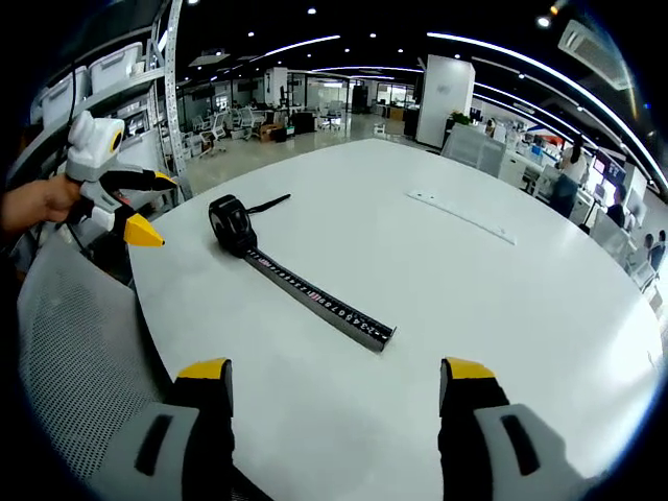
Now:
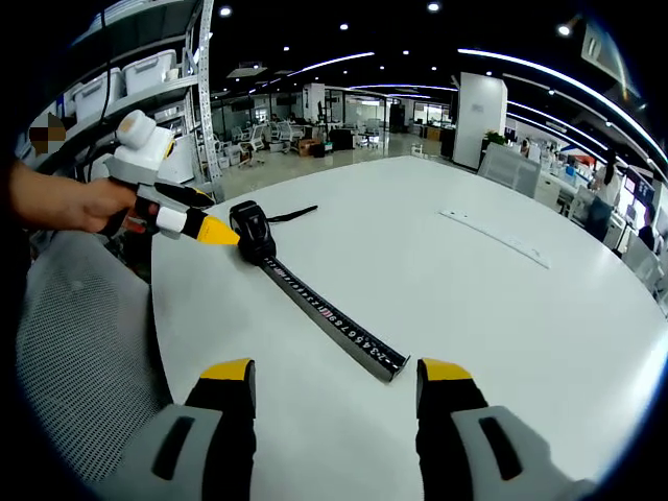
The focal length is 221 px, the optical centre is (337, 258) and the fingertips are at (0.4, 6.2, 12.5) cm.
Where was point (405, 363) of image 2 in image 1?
[392, 334]
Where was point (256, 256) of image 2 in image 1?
[239, 248]
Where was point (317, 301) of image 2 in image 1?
[305, 286]
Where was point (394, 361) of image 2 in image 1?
[383, 333]
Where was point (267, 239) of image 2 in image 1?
[249, 232]
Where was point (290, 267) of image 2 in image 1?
[272, 256]
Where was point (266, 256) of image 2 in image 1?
[249, 248]
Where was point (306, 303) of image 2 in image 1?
[294, 289]
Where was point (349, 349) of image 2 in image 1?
[340, 326]
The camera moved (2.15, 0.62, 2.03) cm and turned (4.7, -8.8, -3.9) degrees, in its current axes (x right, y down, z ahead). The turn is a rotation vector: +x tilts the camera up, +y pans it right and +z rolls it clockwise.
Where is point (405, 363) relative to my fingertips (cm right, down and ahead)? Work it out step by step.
Same point in image 1: (392, 334)
Lens distortion: too large to triangulate
Depth by eye: about 18.7 cm
Right of the camera: about 6.5 cm
Down from the camera: about 10.0 cm
Offset = (right, down, depth) - fingertips = (6.5, 10.0, 18.7) - (0.4, 6.2, 12.5) = (6.1, 3.8, 6.2) cm
If I closed now, would that point be between the fingertips? no
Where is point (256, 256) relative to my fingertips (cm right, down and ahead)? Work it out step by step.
Same point in image 1: (239, 248)
Lens distortion: too large to triangulate
Depth by eye: about 31.4 cm
Right of the camera: about -12.1 cm
Down from the camera: about -0.3 cm
Offset = (right, down, depth) - fingertips = (-12.1, -0.3, 31.4) - (0.4, 6.2, 12.5) = (-12.5, -6.5, 18.9) cm
If I closed now, would that point be between the fingertips? no
